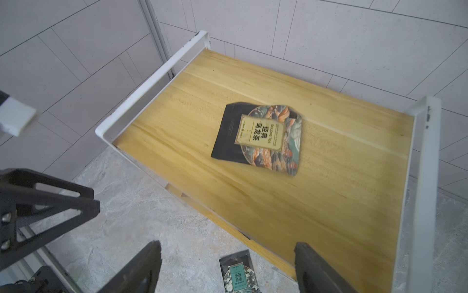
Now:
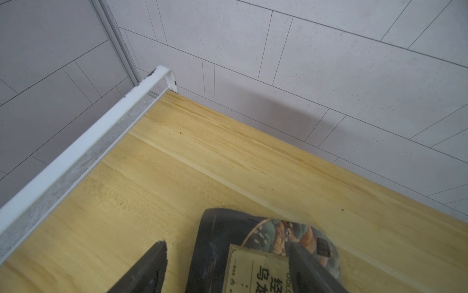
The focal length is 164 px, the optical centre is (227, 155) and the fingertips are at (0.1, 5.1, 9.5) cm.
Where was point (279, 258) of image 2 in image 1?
[268, 119]
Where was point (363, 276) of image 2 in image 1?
[317, 131]
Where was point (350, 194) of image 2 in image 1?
[317, 97]
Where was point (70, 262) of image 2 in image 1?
[161, 124]
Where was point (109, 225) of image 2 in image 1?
[177, 110]
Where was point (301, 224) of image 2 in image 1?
[282, 105]
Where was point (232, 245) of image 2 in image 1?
[243, 114]
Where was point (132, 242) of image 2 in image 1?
[190, 117]
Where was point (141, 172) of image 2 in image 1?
[192, 89]
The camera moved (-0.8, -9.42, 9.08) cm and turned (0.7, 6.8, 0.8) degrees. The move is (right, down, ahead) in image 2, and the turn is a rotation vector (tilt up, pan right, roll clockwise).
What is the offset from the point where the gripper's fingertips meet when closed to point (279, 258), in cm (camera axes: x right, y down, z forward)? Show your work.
Match in image 1: (268, 119)
Lens distortion: small, but non-square pixels can throw off triangulation
Depth ≈ 10.0 cm
Right of the camera ≈ 3.2 cm
Down from the camera ≈ 5.9 cm
Offset = (right, down, depth) - fingertips = (3.2, 5.9, 10.0) - (0.1, 5.1, 9.5) = (3.1, 0.8, 0.5) cm
Between the fingers? maybe
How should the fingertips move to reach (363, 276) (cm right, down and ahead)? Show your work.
Match in image 1: (317, 131)
Lens distortion: small, but non-square pixels can throw off triangulation
Depth ≈ 10.3 cm
Right of the camera ≈ 8.6 cm
Down from the camera ≈ 7.1 cm
Offset = (right, down, depth) - fingertips = (8.6, 7.1, 10.3) - (0.1, 5.1, 9.5) = (8.5, 2.0, 0.8) cm
Between the fingers? no
